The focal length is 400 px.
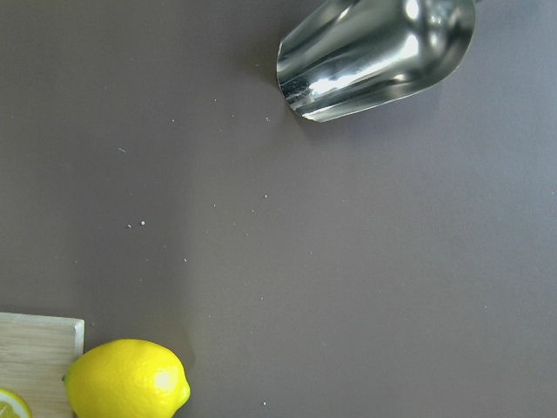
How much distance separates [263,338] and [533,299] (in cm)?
24.8

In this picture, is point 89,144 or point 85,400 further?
point 89,144

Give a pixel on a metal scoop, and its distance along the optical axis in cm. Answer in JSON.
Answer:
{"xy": [373, 56], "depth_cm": 31.1}

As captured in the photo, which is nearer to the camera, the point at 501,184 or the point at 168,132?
the point at 168,132

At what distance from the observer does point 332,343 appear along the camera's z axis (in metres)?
0.356

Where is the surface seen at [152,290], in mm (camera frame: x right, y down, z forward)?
(-107, 70, 339)

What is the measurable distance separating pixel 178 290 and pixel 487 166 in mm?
286

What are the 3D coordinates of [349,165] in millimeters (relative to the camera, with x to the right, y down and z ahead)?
(59, -35, 341)

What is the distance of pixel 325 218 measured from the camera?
13.53 inches

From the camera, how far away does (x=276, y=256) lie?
0.344m

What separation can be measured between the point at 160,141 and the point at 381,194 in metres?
0.190

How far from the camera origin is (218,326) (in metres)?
0.346

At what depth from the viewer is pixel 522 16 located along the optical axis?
339mm

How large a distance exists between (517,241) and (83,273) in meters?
0.376

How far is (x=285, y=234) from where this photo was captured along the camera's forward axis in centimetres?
34.2

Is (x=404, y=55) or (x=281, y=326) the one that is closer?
(x=404, y=55)

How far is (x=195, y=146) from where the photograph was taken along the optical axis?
12.97 inches

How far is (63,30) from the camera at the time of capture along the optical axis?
1.028 feet
